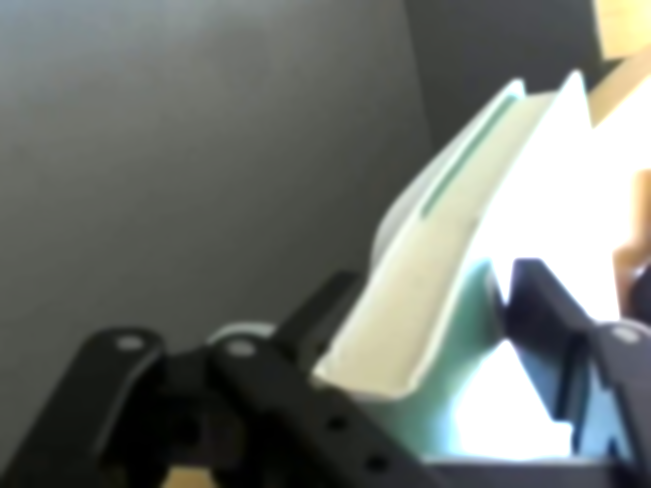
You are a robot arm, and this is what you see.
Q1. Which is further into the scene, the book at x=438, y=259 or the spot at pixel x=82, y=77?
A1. The spot at pixel x=82, y=77 is farther.

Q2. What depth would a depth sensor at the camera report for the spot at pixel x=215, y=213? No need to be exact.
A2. Estimated at 18 in.

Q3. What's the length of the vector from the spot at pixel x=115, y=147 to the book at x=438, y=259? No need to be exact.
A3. Straight line: 11 in.

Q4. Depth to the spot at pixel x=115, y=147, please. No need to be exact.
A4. I'd estimate 15 in.

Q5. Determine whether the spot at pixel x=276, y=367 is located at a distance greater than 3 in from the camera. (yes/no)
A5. yes

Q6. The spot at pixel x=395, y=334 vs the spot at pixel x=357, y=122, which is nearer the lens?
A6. That's the spot at pixel x=395, y=334.

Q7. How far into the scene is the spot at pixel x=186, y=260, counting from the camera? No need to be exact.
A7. Somewhere near 17 in.

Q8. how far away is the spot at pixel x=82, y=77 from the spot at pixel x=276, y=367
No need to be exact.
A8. Roughly 12 in in a straight line.

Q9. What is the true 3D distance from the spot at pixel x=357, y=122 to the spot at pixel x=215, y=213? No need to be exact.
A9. ~7 in

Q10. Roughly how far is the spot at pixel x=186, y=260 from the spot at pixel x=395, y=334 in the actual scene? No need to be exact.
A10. It comes to 12 in.

